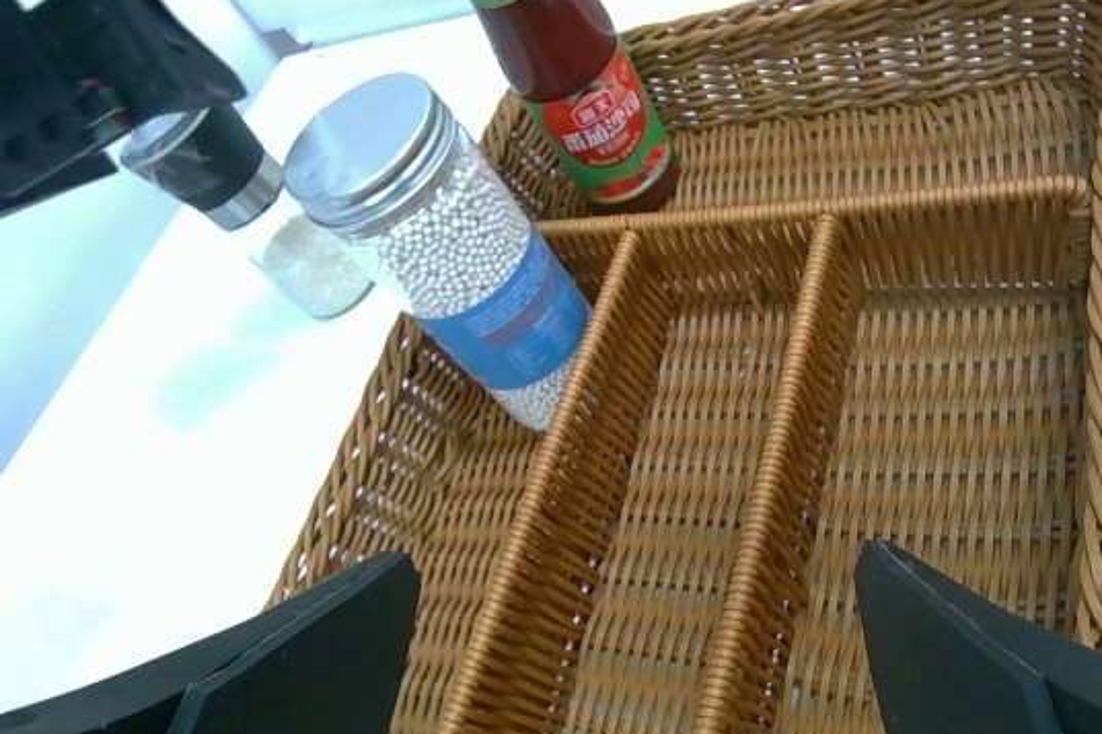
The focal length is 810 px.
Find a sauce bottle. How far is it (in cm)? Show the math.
Position in the image: (564, 60)
Endpoints: (525, 99), (623, 48)
Size in the image = √((623 − 525)² + (99 − 48)²) = 110 px
Real size ≈ 4.8 cm
Distance from the camera = focal length × real size / size in the image = 810 × 4.8 / 110 = 35.3 cm
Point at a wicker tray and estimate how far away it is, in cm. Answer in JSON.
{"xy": [874, 329], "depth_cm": 32.3}
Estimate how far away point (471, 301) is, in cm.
28.9
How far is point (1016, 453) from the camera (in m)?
0.278
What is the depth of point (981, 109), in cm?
35.1
